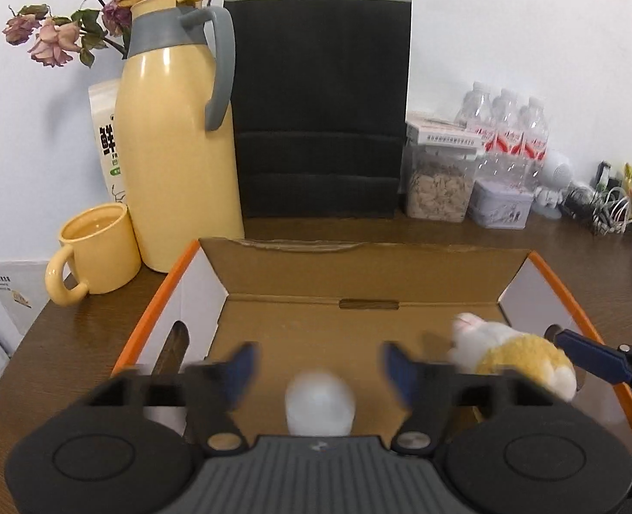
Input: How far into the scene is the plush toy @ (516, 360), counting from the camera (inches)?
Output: 5
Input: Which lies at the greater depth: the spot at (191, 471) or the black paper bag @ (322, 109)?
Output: black paper bag @ (322, 109)
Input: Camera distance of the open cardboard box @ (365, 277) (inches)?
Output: 12
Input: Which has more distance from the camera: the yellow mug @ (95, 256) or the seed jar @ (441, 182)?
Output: seed jar
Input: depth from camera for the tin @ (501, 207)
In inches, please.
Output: 18
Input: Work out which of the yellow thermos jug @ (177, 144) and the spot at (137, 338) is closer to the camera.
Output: spot at (137, 338)
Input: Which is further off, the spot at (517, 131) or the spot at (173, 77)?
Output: spot at (517, 131)
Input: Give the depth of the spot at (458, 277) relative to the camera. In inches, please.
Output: 12
